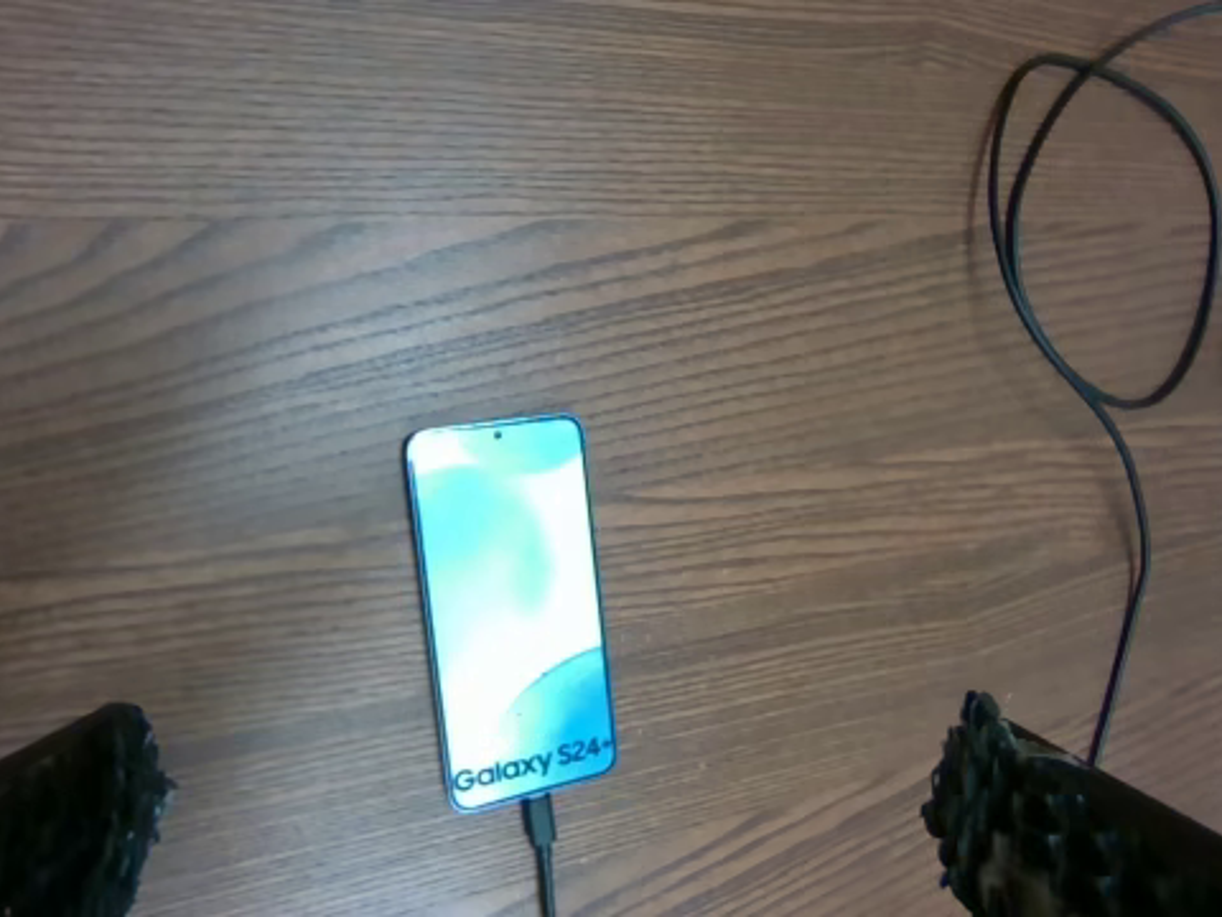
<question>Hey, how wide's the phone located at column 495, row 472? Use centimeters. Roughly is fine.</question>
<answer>7 centimeters</answer>
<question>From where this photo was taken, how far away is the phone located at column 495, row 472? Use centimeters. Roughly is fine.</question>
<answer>34 centimeters</answer>
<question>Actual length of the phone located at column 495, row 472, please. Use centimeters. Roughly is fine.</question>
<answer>16 centimeters</answer>
